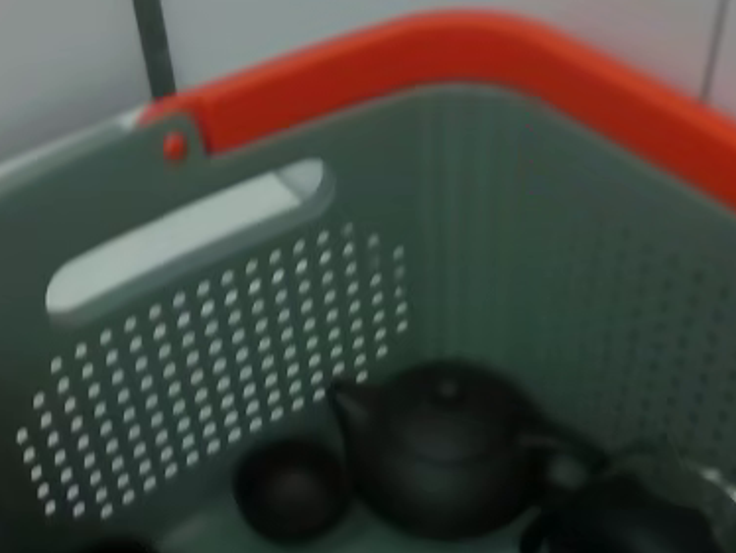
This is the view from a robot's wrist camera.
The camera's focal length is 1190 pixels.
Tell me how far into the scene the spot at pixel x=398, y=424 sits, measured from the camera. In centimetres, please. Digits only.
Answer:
46.3
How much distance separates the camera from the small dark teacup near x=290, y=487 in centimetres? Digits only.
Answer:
47.7
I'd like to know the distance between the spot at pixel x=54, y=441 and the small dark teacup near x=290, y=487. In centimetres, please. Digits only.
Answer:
10.1
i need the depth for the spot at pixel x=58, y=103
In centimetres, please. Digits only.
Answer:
70.5
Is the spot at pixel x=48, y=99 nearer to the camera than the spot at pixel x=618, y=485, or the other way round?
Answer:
spot at pixel x=618, y=485
